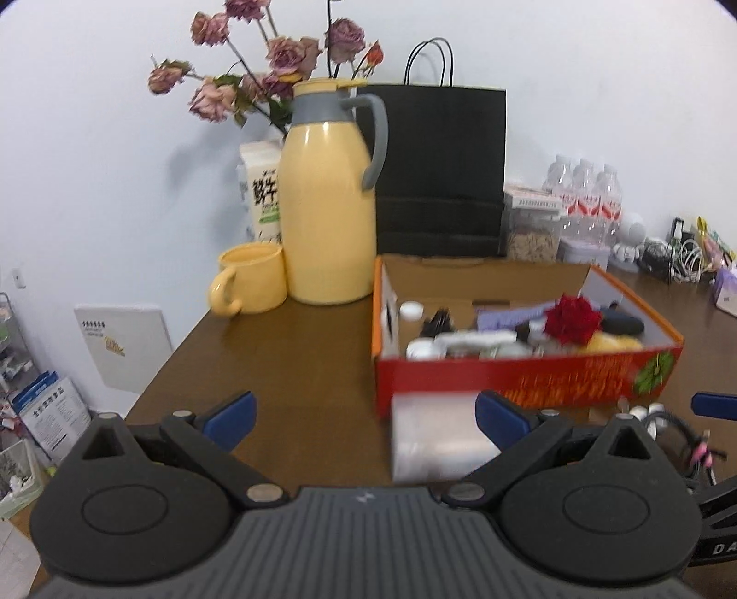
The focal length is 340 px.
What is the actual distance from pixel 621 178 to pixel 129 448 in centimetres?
88.9

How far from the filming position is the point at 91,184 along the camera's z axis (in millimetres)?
664

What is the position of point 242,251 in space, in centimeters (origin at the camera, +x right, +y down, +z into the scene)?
(-19.0, -8.7, 50.0)

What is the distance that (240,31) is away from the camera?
0.500 metres

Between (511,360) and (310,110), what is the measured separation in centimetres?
37.6

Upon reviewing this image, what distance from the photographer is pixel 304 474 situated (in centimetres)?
23.7

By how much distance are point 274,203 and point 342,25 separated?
0.301 meters

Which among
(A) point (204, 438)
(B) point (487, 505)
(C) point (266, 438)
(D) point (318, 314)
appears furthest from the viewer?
(D) point (318, 314)

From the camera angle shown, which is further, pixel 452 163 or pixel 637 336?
pixel 452 163

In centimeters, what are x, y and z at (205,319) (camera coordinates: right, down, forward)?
(-23.2, 1.6, 45.6)

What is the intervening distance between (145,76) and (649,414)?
105.9 centimetres

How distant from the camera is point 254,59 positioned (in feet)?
1.750

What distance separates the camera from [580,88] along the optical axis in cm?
50.9

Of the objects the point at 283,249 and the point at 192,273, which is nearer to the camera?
the point at 283,249

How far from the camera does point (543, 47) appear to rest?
0.479 m

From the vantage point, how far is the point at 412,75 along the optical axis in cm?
54.7

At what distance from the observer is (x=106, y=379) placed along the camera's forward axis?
0.972 m

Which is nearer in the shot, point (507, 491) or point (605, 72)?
point (507, 491)

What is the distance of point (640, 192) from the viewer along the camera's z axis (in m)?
0.592

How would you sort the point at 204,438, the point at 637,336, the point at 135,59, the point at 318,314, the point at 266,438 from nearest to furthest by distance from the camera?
1. the point at 204,438
2. the point at 266,438
3. the point at 637,336
4. the point at 318,314
5. the point at 135,59

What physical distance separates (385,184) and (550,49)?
0.478 m

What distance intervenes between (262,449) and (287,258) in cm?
29.0

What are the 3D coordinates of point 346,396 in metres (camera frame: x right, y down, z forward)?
(-0.019, 0.084, 0.318)
